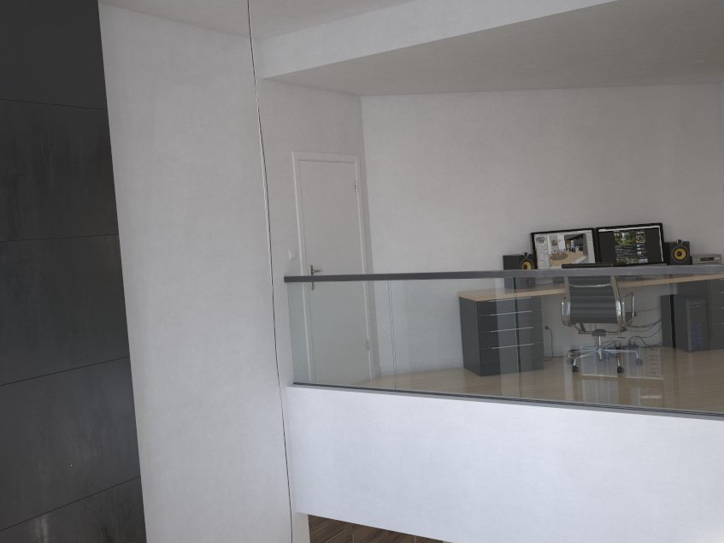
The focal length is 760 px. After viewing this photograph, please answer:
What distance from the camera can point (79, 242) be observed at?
4.32m

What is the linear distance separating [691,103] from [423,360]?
4474 millimetres

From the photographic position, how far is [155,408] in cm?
514

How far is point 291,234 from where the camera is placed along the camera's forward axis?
20.8 ft

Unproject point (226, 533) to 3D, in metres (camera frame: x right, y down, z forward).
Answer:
(-1.01, 1.94, 5.64)

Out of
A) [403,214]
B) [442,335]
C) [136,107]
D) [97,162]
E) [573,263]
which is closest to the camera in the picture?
[97,162]

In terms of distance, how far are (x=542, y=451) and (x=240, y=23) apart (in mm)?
3683

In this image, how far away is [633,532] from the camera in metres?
4.71

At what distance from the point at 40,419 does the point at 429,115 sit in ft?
15.3

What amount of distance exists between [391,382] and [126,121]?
2.66 meters

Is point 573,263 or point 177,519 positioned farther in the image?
point 573,263

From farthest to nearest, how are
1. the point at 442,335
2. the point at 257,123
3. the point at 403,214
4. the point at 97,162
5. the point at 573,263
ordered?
the point at 403,214 > the point at 573,263 > the point at 257,123 > the point at 442,335 > the point at 97,162

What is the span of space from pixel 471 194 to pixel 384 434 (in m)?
2.81

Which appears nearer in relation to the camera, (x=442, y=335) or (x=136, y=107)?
(x=136, y=107)

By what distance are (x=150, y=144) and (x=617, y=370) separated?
3415mm

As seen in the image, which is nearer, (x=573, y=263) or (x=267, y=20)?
(x=267, y=20)

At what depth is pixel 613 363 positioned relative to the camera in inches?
189

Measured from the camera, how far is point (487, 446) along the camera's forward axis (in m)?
5.24

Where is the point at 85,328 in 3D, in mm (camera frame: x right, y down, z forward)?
(-1571, 325, 4333)

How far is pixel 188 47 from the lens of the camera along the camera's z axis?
17.9ft

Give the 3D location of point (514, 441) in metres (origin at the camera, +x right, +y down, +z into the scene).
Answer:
(1.03, 1.15, 5.12)

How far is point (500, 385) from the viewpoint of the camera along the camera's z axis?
5250mm

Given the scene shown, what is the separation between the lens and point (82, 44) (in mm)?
4362
